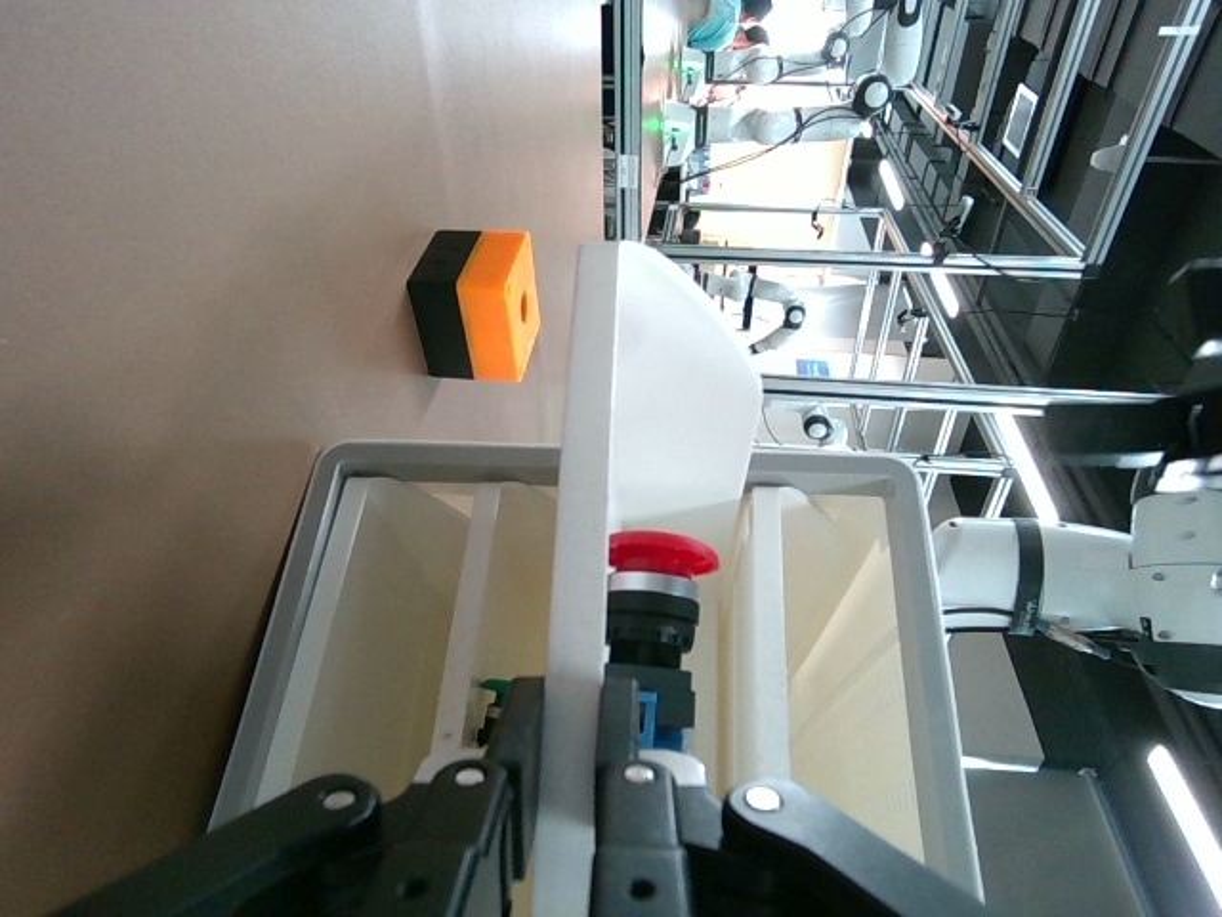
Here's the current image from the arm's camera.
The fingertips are 16.3 centimeters off the tabletop.
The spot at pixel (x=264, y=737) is 1.7 centimeters above the tabletop.
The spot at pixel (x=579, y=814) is 16.8 centimeters above the tabletop.
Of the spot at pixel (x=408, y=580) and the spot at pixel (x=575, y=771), the spot at pixel (x=408, y=580) is lower.
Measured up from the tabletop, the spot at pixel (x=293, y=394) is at 0.0 centimeters.
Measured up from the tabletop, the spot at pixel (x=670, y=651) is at 18.2 centimeters.
